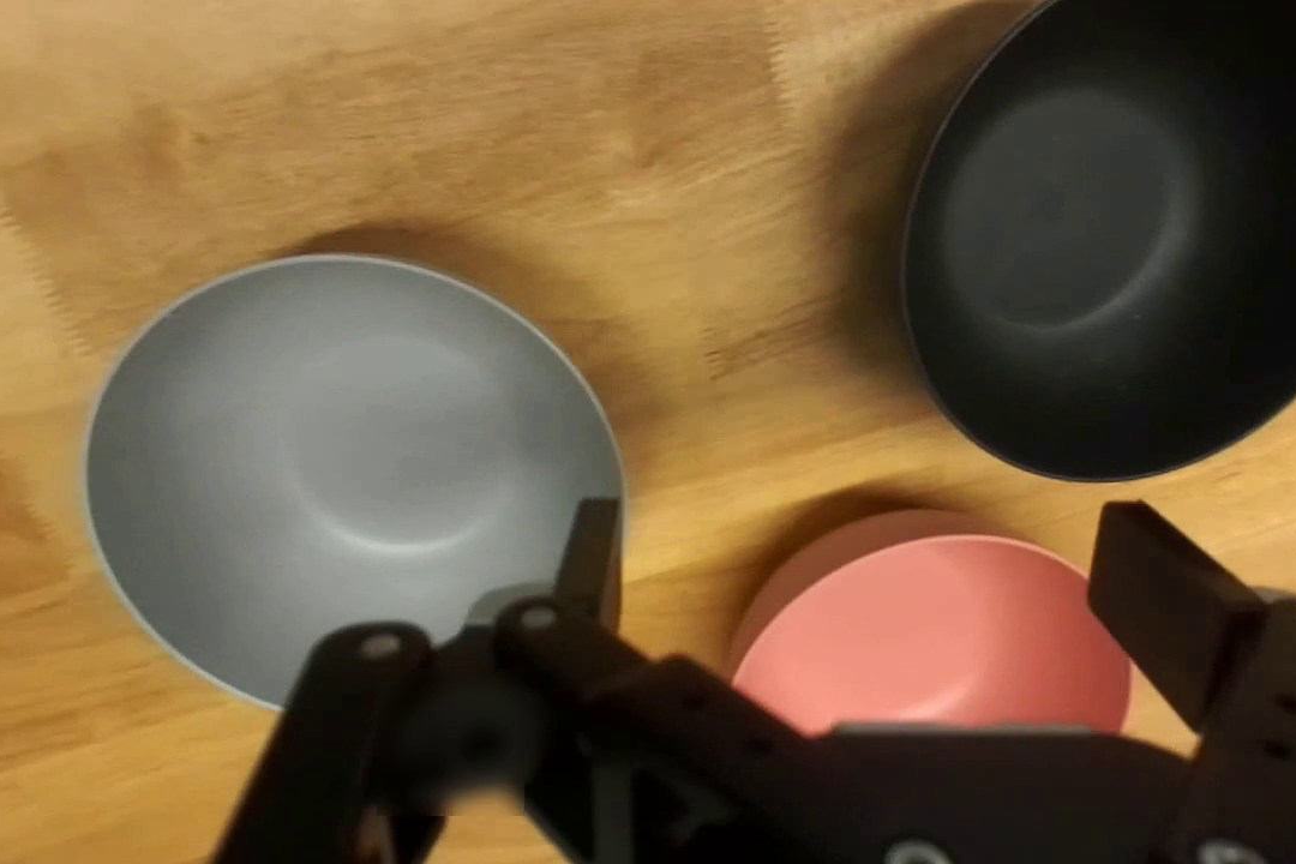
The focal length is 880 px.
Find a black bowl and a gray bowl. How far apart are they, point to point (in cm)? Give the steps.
Black bowl: at (1159, 199), depth ~ 34.1 cm
Gray bowl: at (348, 445), depth ~ 34.3 cm
Gap in the image plane ~ 32.9 cm
Depth gap = 34.3 - 34.1 = 0.2 cm
Total distance = sqrt(gap in the image plane**2 + depth gap**2) = sqrt(32.9**2 + 0.2**2) = 32.9 cm
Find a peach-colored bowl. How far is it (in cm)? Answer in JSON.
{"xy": [919, 625], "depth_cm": 41.0}
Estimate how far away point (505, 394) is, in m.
0.339
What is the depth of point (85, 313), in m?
0.318
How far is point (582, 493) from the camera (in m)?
0.337
